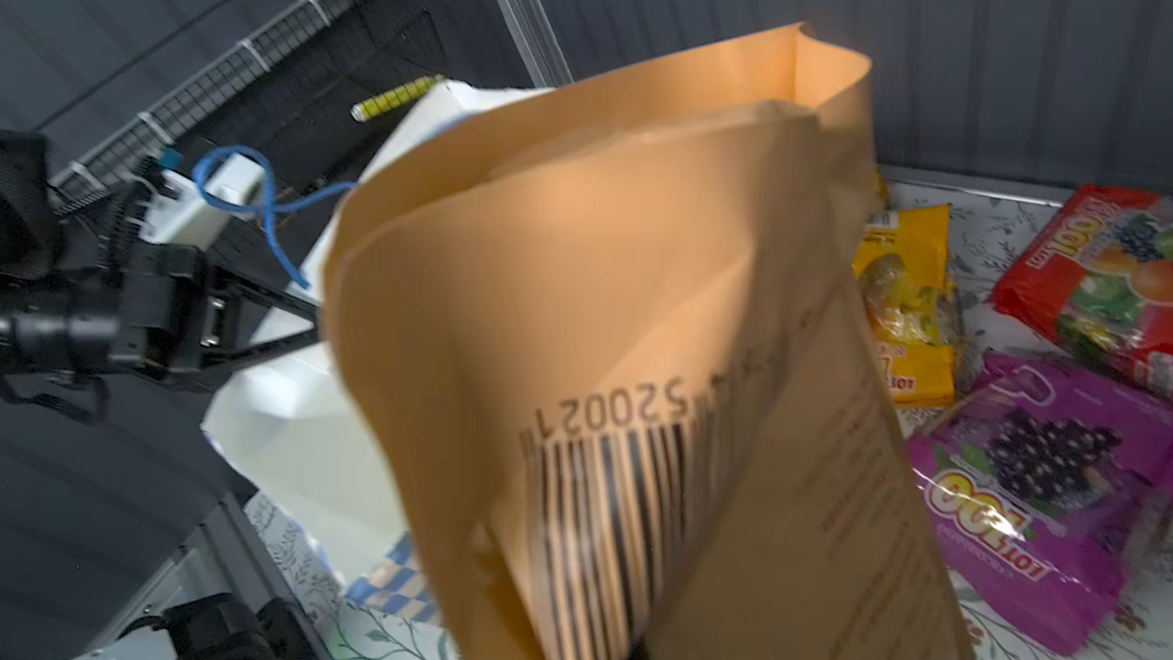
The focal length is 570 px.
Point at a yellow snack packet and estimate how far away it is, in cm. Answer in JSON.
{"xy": [901, 264], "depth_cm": 48.9}
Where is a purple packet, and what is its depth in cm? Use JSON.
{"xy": [1053, 465], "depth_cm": 36.4}
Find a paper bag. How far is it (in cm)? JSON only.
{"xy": [597, 320], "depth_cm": 7.4}
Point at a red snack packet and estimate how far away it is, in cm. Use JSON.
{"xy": [1160, 285], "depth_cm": 41.0}
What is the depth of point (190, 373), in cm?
32.5
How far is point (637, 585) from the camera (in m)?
0.068
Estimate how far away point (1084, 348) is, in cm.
43.6
